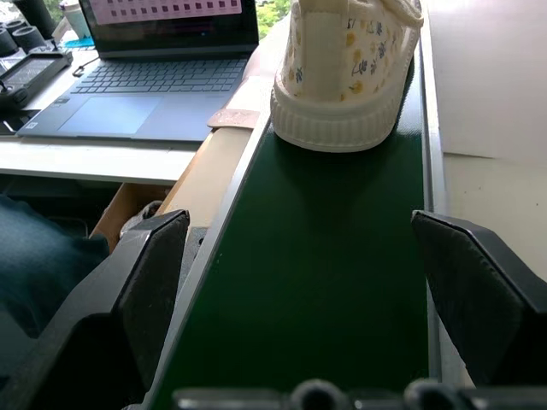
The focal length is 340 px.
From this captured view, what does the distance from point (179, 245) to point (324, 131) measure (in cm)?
11.6

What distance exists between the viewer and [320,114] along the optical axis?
0.181 meters

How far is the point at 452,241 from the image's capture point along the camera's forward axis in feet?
0.267

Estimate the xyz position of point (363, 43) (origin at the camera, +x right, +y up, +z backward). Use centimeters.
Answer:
(4.5, 8.2, -16.7)

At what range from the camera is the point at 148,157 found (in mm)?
412

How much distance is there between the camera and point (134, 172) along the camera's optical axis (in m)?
0.400

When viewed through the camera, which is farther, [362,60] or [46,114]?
[46,114]

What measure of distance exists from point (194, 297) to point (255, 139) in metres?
0.118

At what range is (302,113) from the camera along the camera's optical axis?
0.184m

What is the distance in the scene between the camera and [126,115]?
473 millimetres

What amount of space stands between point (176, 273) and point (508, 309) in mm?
76

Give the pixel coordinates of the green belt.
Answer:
(325,281)

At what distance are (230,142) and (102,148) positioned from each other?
10.29 inches

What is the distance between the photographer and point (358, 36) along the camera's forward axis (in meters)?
0.164

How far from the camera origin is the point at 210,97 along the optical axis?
470 mm

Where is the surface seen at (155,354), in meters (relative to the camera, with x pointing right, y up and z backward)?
(-0.026, -0.032, -0.073)

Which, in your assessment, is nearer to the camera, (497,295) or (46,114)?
(497,295)
